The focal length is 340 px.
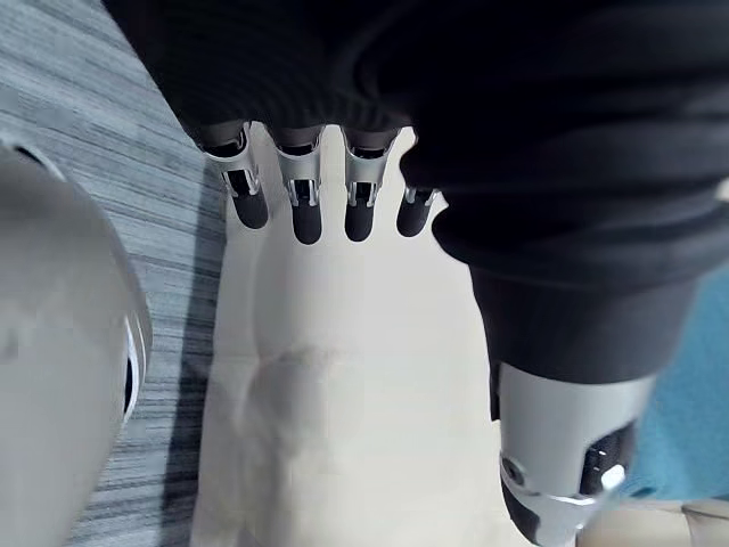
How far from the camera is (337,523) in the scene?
12.14 inches

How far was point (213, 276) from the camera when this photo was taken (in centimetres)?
57.9

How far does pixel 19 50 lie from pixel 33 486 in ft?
2.046

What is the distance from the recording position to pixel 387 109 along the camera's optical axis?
0.212ft

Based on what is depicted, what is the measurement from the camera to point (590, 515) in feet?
0.210

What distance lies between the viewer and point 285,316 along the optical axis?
38.5 centimetres

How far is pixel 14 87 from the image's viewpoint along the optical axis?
44.6 centimetres

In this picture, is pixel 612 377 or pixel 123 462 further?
pixel 123 462

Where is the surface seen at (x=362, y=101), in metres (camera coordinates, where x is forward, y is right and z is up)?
(0.068, -0.002, 0.036)

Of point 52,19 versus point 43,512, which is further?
point 52,19

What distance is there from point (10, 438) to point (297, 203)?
138 millimetres

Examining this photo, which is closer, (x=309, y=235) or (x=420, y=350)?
(x=309, y=235)

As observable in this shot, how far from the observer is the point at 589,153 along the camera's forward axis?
46mm

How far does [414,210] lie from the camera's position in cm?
16.3

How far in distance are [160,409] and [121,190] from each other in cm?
32.8

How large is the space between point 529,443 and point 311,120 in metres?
0.084

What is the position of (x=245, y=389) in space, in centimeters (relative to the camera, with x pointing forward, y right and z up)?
(46.6, -17.4, -14.3)

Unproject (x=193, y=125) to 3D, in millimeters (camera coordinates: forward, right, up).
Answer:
(93, -49, 42)

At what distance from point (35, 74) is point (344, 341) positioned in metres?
0.568

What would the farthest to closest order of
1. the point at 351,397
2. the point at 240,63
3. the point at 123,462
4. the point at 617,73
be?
the point at 123,462 → the point at 351,397 → the point at 240,63 → the point at 617,73

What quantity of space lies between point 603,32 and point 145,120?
671mm

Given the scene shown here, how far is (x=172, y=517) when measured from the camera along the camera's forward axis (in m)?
0.510

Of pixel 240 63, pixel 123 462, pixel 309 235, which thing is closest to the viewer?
pixel 240 63
